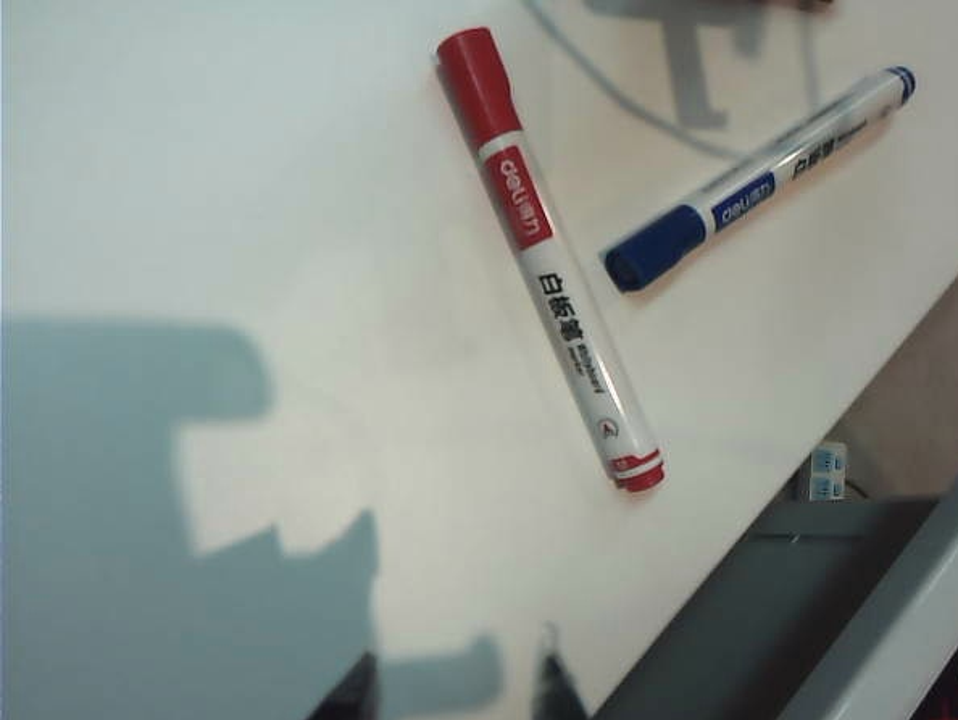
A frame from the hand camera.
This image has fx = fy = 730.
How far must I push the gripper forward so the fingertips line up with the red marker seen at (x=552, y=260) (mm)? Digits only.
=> 141
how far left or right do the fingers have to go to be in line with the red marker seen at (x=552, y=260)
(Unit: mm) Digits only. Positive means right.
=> +14
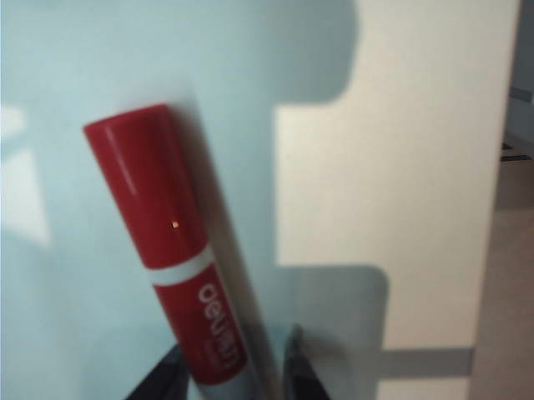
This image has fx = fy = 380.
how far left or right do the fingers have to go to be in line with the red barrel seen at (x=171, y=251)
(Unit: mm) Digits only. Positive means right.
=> -11
